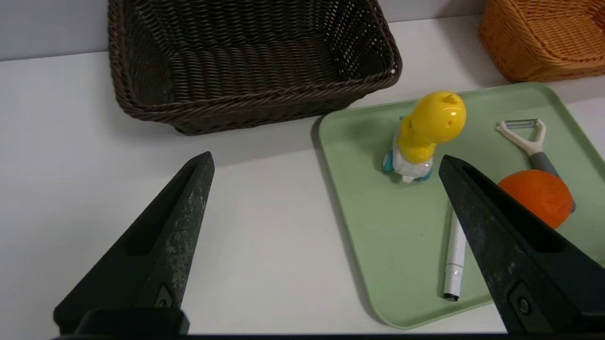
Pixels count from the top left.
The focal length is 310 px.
Quick one: the duck at (425,134) nearer the lens than the spot at pixel (581,123)?
Yes.

Quick one: the spot at pixel (213,240) nearer the lens than the spot at pixel (184,136)?
Yes.

Quick one: the spot at pixel (257,89) nearer the lens than the spot at pixel (432,153)?
No.

I want to know how far the spot at pixel (372,163) is from the camera.
That's 39.4 cm.

From the spot at pixel (581,123), how far is the duck at (425,134)?
Around 33.4 cm, point to point.

depth of the spot at pixel (436,216)
37.1 cm, roughly.

Say how far the spot at pixel (432,153) is from the spot at pixel (213,240).
I'd say 26.8 cm.

Length of the straight line joining the spot at pixel (184,136) and the spot at pixel (436,216)?
It's about 33.1 cm.

